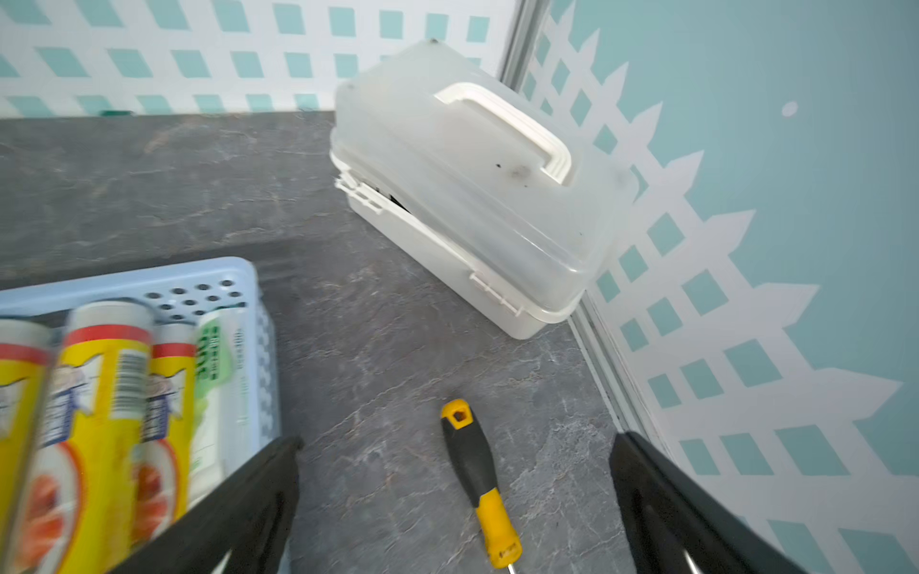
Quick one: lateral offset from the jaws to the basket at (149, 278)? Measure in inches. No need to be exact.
8 inches left

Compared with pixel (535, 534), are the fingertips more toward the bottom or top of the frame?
top

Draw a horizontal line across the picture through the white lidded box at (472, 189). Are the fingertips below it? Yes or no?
yes

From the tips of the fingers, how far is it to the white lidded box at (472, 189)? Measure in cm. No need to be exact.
about 19 centimetres

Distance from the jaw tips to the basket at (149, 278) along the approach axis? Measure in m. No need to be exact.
about 0.13 metres

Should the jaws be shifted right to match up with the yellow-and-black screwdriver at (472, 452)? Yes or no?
yes

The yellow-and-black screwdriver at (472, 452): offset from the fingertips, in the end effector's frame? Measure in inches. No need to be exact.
1 inch right / 5 inches down / 4 inches forward

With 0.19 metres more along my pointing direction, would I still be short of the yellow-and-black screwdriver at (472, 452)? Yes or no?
no

